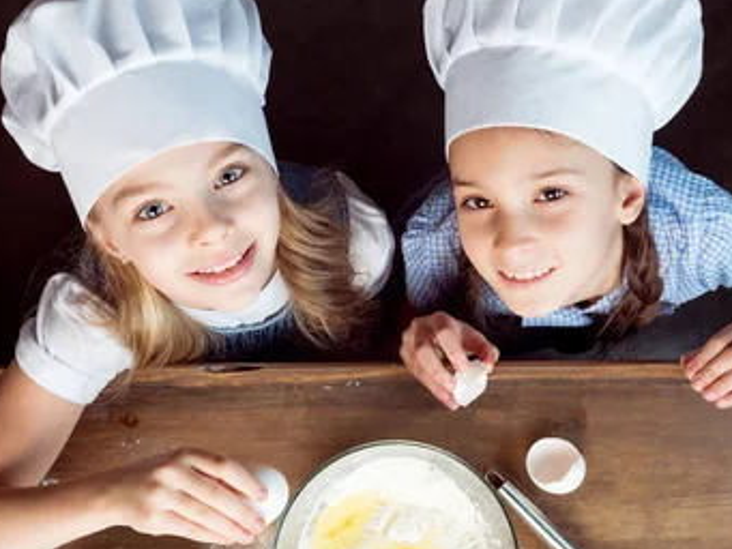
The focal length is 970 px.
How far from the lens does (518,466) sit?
1075 mm

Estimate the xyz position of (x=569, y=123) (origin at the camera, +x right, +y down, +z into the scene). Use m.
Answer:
(0.21, -0.15, 1.01)

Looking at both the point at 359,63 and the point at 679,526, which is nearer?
the point at 679,526

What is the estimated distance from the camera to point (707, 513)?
41.8 inches

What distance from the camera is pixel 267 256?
3.66ft

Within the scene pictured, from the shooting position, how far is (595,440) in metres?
1.08

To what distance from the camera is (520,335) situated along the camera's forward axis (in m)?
1.41

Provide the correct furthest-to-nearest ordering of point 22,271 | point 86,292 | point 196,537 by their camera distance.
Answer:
point 22,271
point 86,292
point 196,537

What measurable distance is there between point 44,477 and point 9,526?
0.30ft

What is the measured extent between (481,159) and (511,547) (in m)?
0.40

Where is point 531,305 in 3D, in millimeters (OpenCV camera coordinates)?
(189, 36, 1127)

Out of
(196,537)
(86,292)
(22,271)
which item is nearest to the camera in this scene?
(196,537)

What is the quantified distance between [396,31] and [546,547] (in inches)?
46.0

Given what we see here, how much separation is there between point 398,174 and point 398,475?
92 centimetres

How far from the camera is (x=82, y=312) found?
116 centimetres

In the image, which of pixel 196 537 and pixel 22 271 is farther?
pixel 22 271

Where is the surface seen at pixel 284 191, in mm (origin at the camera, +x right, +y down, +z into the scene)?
(-98, -99, 1173)

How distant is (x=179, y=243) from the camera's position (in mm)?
1017

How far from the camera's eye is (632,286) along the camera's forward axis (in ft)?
4.22

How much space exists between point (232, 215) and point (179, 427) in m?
0.25

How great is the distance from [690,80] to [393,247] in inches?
17.3

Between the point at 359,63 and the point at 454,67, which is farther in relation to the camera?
the point at 359,63

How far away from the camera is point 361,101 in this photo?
1.89 meters
